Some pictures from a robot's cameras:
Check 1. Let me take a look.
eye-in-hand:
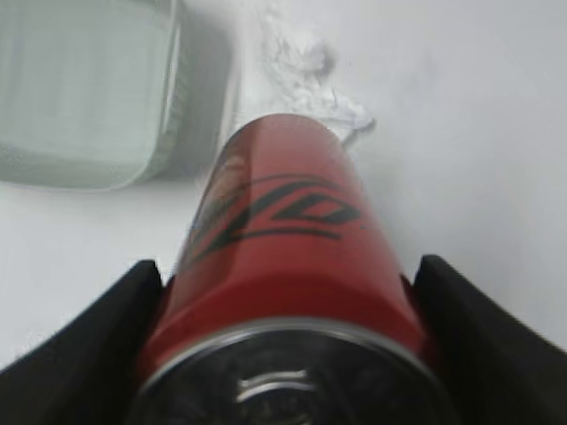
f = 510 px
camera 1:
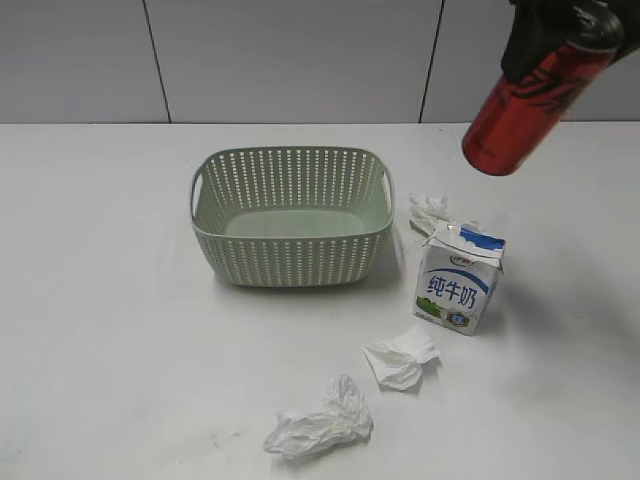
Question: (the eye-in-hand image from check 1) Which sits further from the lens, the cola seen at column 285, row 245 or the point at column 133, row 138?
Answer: That would be the point at column 133, row 138.

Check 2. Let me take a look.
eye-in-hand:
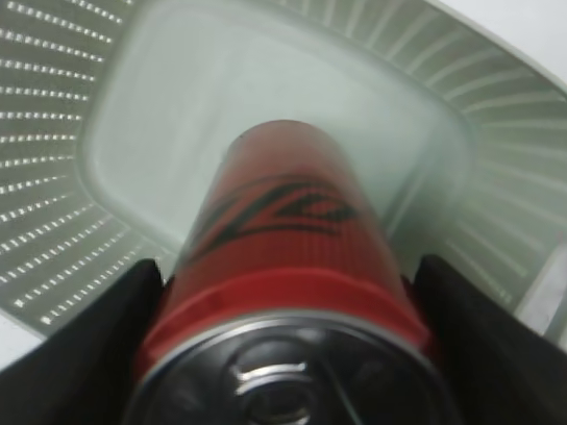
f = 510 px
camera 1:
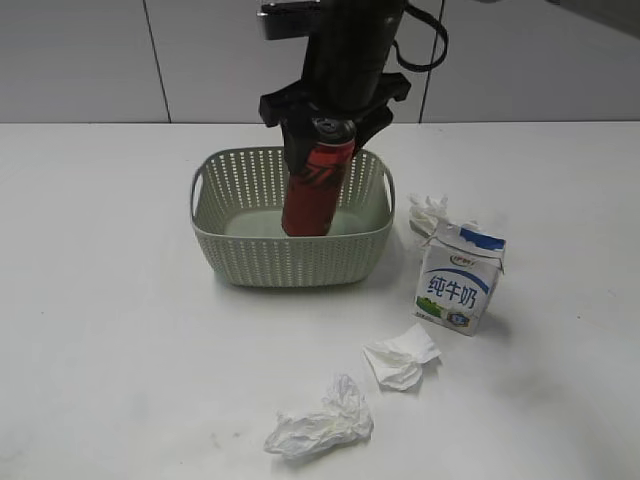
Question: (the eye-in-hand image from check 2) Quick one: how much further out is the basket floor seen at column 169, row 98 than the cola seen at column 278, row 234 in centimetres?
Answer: The basket floor seen at column 169, row 98 is farther by 15.1 cm.

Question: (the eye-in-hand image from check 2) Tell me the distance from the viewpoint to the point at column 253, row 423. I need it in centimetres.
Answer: 8.0 cm from the camera.

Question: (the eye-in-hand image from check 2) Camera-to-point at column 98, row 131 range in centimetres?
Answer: 25.4 cm from the camera.

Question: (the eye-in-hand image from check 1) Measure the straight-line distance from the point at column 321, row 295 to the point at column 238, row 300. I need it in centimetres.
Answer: Around 1.3 cm.

